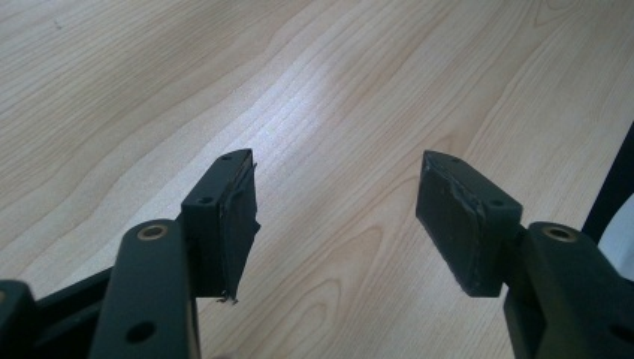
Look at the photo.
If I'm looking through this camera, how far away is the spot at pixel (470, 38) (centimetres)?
That's 23.9 centimetres.
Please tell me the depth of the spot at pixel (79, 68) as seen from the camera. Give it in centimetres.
It's roughly 17.6 centimetres from the lens.
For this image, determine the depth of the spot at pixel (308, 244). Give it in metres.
It's about 0.168 metres away.
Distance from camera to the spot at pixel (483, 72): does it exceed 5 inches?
Yes
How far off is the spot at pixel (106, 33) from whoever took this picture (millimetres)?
It's 186 millimetres away.
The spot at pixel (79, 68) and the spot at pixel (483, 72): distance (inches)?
roughly 10.0 inches
